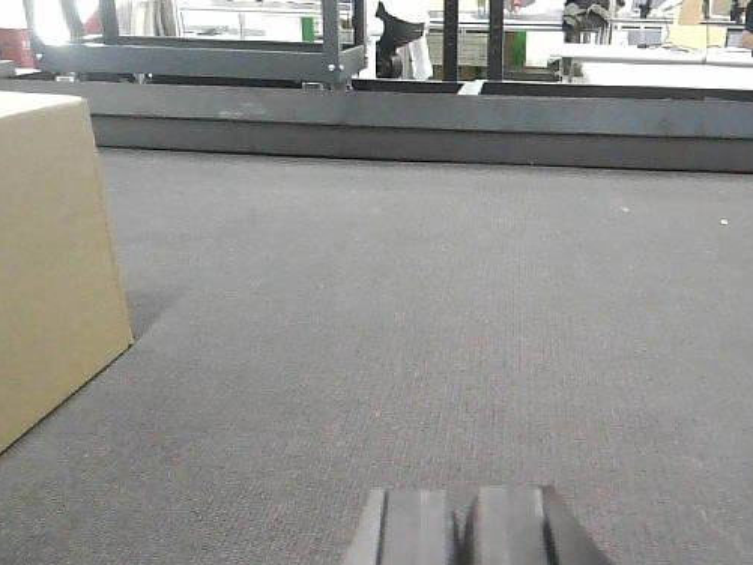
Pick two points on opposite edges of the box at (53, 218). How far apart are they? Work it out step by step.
Physical size: about 16.6 cm
Endpoints: (53, 95), (53, 409)
Size in pixels = 409 - 95 = 314 px
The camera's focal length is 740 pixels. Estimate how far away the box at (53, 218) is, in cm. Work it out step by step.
Depth = focal length * physical size / size in pixels = 740 * 16.6 / 314 = 39.1 cm
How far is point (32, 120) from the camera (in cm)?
37.5
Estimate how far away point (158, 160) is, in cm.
93.6
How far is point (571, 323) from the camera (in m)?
0.511
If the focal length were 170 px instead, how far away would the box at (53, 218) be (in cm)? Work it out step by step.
Depth = focal length * physical size / size in pixels = 170 * 16.6 / 314 = 9.0 cm
